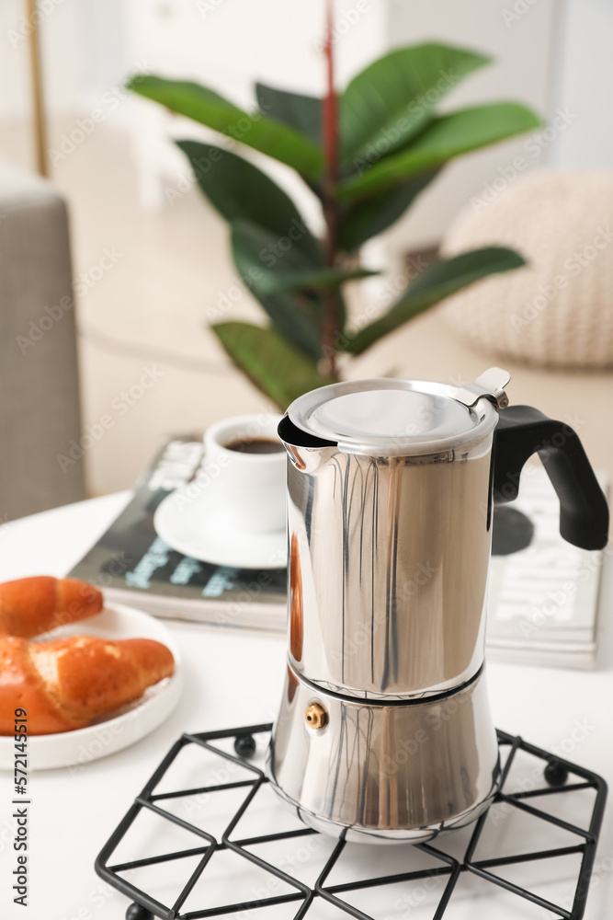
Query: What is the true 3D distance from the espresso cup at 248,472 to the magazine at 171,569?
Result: 76 mm
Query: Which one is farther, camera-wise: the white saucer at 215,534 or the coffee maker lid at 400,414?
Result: the white saucer
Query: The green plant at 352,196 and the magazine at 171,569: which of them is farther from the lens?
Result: the green plant
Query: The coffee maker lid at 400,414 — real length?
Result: 95 mm
